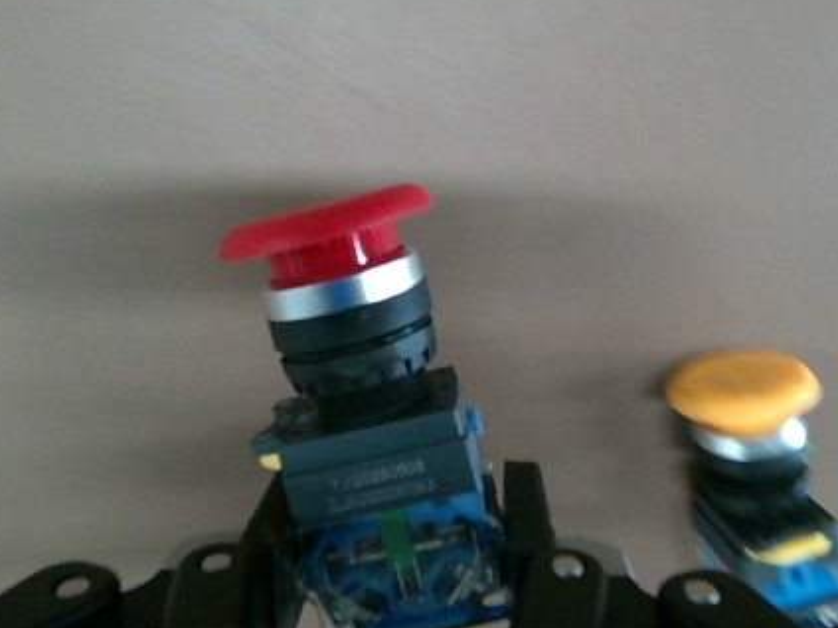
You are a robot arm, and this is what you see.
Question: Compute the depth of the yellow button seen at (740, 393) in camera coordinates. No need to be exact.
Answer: The camera is 0.20 metres from the yellow button seen at (740, 393).

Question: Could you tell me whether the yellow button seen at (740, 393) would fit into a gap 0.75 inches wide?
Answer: no

